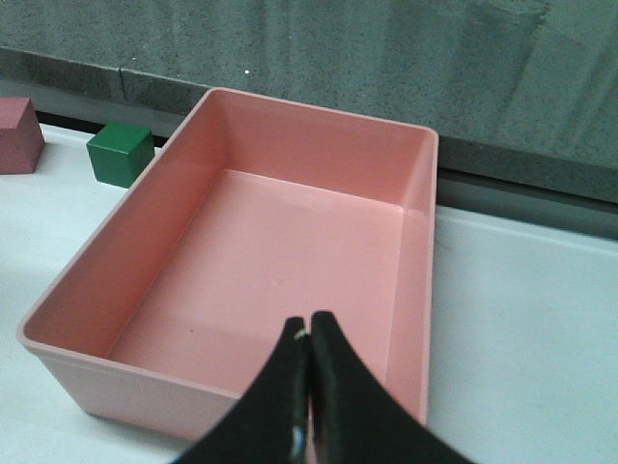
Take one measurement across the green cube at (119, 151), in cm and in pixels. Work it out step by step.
True span ≈ 6.8 cm
Endpoints: (114, 185), (124, 124)
Span in the image = √((124 - 114)² + (185 - 124)²) = 62 px
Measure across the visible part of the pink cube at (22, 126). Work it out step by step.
True span ≈ 8.2 cm
Endpoints: (22, 98), (22, 173)
Span in the image = 173 - 98 = 75 px
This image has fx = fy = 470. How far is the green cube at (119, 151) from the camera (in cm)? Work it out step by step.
Distance = focal length × true span / span in the image = 470 × 6.8 / 62 = 51.5 cm
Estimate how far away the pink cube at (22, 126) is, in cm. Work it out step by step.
Distance = focal length × true span / span in the image = 470 × 8.2 / 75 = 51.4 cm
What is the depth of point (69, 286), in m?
0.313
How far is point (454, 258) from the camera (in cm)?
49.7
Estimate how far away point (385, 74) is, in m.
0.582
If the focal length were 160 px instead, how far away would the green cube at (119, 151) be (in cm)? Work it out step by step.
Distance = focal length × true span / span in the image = 160 × 6.8 / 62 = 17.5 cm
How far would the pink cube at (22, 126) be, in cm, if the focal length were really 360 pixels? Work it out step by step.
Distance = focal length × true span / span in the image = 360 × 8.2 / 75 = 39.4 cm
